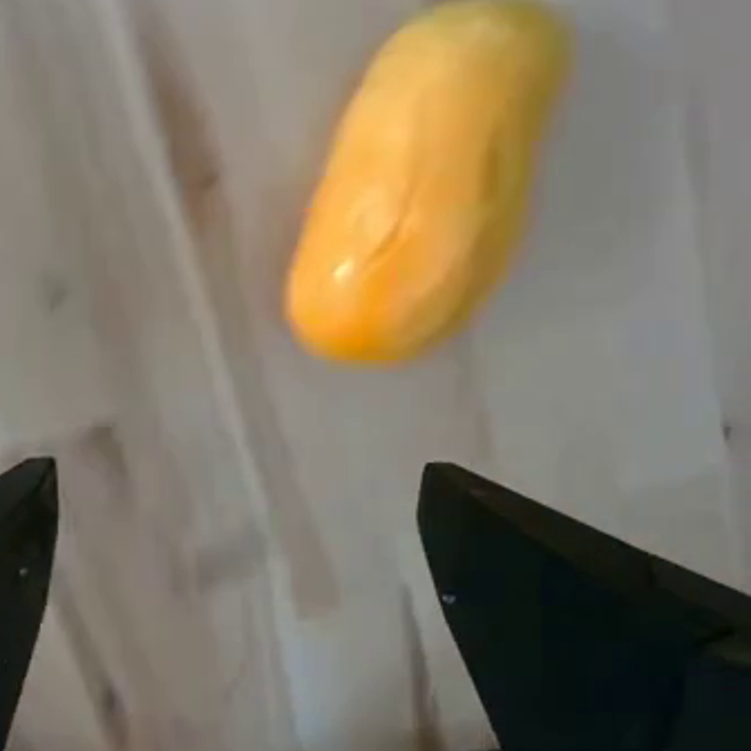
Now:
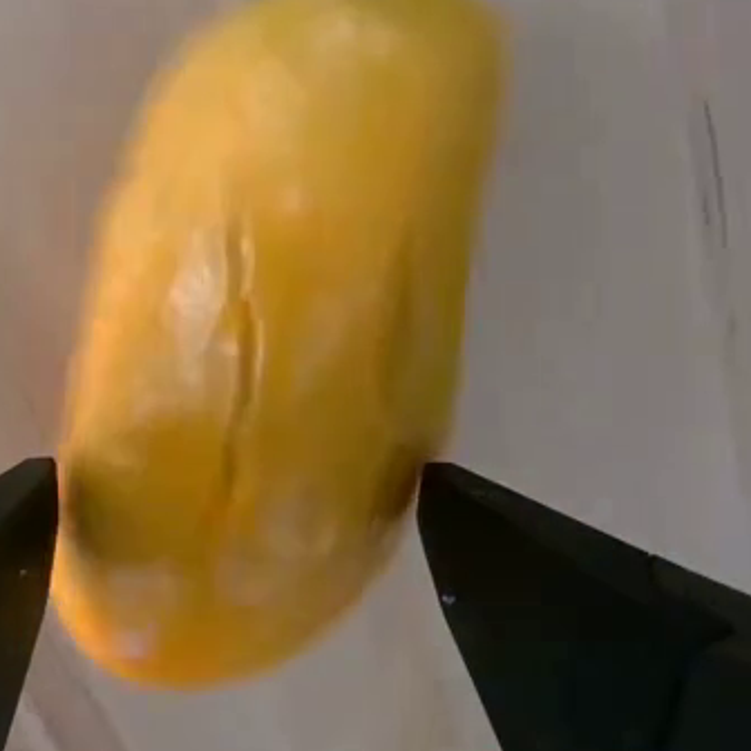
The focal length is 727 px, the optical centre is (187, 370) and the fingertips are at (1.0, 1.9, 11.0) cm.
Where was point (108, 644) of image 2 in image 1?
[315, 323]
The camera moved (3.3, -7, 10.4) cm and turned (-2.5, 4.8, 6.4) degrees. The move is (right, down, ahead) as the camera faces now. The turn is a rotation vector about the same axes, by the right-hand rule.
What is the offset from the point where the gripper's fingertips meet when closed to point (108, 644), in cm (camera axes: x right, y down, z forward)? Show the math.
Match in image 1: (315, 323)
Lens distortion: small
With the camera's turn undone = (315, 323) rotated by (2.5, -4.8, -6.4) degrees = (246, 281)
Shift in y = 281 - 644 = -363 px
Pixels from centre = 281 - 370 = -89 px
Depth = (focal length * move down - pixels from centre * move ahead) / shift = (727 * (-7) - (-89) * 10.4) / (-363) = (-5089 - (-925.6)) / (-363) = -4163.4 / (-363) = 11.5 cm
Right of the camera = (x - centre x) * depth / focal length = (108 - 187) * 11.5 / 727 = -1.2 cm
Down from the camera = (y - centre y) * depth / focal length = (644 - 370) * 11.5 / 727 = 4.3 cm
Offset = (right, down, depth) - fingertips = (-1.2, 4.3, 11.5) - (1.0, 1.9, 11.0) = (-2.2, 2.4, 0.5) cm
Would the fingertips close on that exact spot? no
